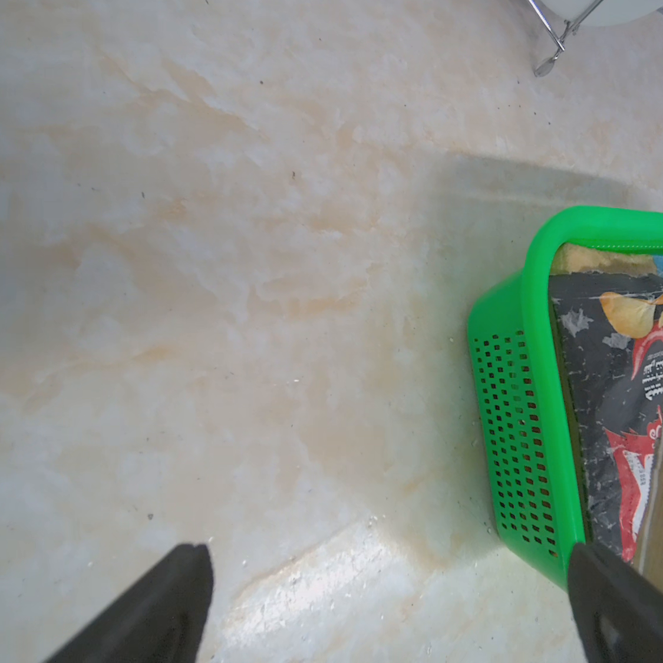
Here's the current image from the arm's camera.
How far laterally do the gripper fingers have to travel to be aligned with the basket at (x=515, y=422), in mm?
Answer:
91 millimeters right
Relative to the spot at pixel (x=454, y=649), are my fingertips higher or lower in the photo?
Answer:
higher
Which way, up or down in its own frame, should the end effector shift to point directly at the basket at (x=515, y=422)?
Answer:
down
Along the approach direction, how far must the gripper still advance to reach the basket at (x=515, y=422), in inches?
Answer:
5.7 inches
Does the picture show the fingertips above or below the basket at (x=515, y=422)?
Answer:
below
